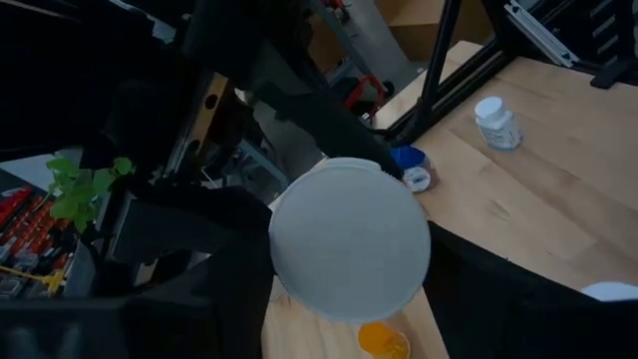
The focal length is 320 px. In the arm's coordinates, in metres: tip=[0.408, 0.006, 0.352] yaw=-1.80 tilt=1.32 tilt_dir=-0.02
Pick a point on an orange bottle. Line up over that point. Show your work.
Orange bottle: at (384, 342)
Spot straight below the gripper: (350, 238)
Error right in the picture ~ -0.154 m (as if seen from straight overhead; perspective puts the point's pixel right of the landing spot)
Error up in the picture ~ 0.115 m (as if seen from straight overhead; perspective puts the point's pixel below the landing spot)
Picture right, in the arm's axes = (cos(yaw), sin(yaw)) = (cos(-1.80), sin(-1.80)) = (-0.227, -0.974)
Picture up, in the arm's axes = (-sin(yaw), cos(yaw)) = (0.974, -0.227)
Move = error right * picture right + error up * picture up = -0.154 * (-0.227, -0.974) + 0.115 * (0.974, -0.227) = (0.147, 0.124) m
Goal = tip + move = (0.408, 0.006) + (0.147, 0.124) = (0.555, 0.130) m
Distance to move = sqrt(0.147**2 + 0.124**2) = 0.192 m
Lined up before moving (within 0.02 m)? 0.192 >= 0.02, so no
